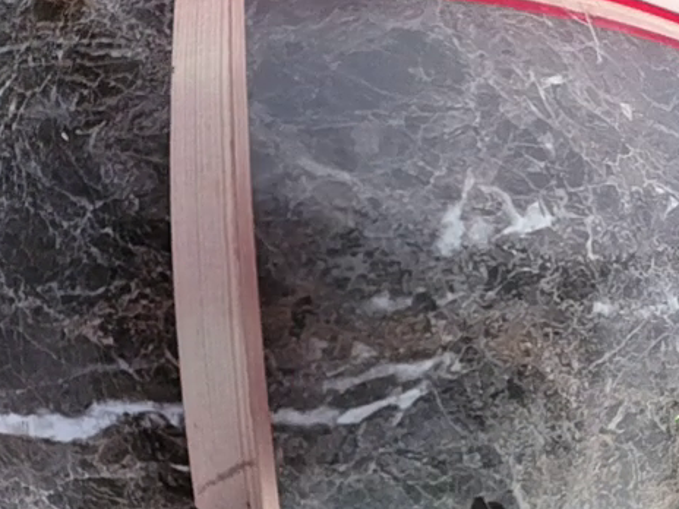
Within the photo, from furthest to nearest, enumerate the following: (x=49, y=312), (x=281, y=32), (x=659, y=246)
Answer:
1. (x=659, y=246)
2. (x=281, y=32)
3. (x=49, y=312)

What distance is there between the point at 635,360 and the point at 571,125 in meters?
0.09

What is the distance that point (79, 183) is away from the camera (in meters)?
0.13

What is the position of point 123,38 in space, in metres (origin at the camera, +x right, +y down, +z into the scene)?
(-0.065, -0.066, 0.134)

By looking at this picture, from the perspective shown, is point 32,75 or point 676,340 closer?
point 32,75

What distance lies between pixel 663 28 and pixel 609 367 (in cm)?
15.5

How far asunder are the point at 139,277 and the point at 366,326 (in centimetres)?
6.4

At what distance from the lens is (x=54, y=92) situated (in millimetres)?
128

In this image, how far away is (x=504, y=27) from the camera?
0.538 feet

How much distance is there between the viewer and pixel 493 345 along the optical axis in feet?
0.48

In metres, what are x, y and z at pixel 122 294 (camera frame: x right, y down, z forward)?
(-0.058, 0.011, 0.126)

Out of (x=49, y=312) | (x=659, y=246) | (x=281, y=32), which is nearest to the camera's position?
(x=49, y=312)

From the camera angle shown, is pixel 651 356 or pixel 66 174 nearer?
pixel 66 174

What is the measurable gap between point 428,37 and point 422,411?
11.9cm

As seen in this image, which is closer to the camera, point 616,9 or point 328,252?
point 328,252

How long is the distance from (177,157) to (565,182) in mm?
125

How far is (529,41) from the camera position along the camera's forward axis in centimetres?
16.6

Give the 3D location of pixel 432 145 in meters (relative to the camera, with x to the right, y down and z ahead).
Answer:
(0.029, -0.033, 0.150)

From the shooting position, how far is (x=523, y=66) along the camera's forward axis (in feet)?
0.54

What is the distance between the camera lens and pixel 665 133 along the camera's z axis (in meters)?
0.18

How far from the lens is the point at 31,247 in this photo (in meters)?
0.12

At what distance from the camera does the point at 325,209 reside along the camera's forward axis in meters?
0.14
